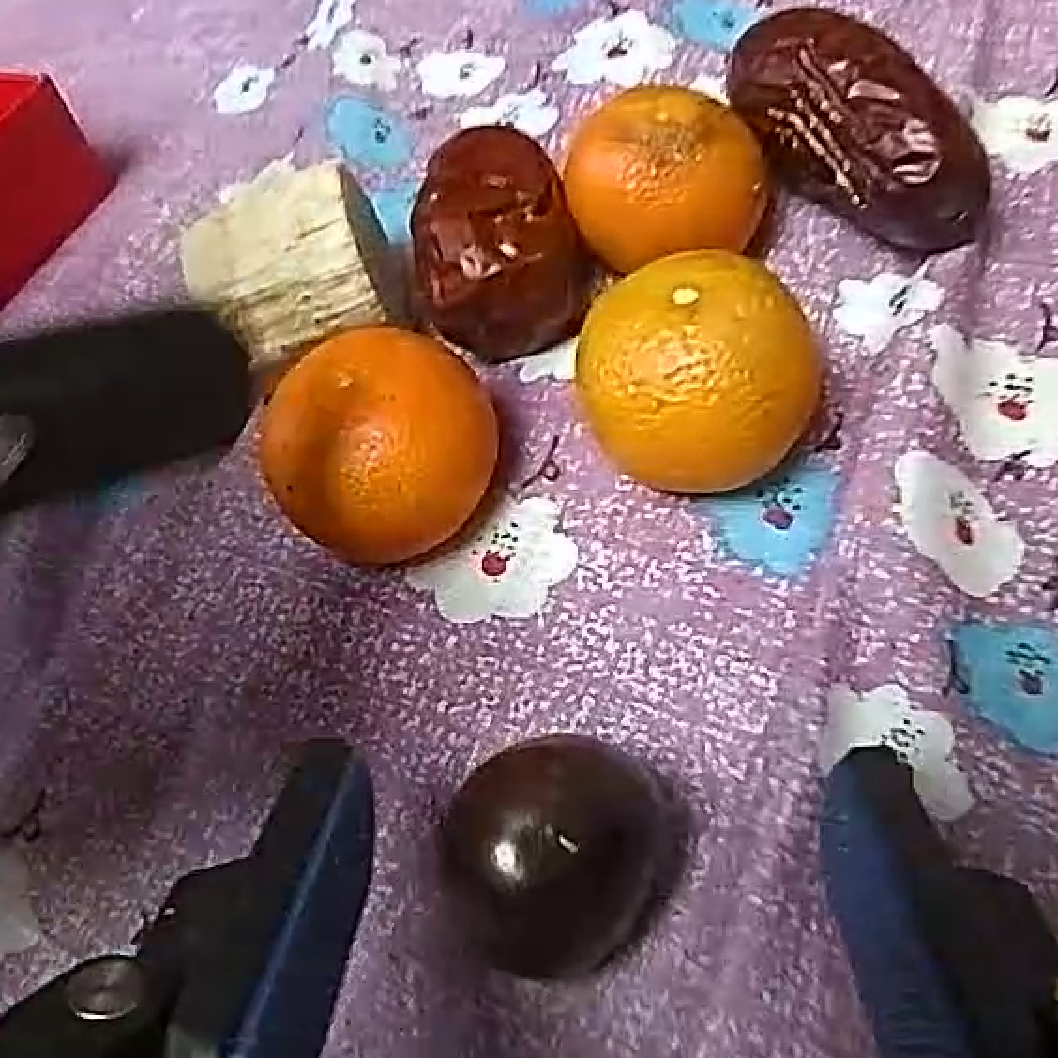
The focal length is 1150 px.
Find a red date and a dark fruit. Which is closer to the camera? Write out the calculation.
Red date: pixel (863, 136), depth ≈ 16.6 cm
Dark fruit: pixel (561, 837), depth ≈ 11.3 cm
Comparison: 11.3 < 16.6
Closer: dark fruit
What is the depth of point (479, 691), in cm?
15.0
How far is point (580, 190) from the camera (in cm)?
18.0
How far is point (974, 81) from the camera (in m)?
0.201
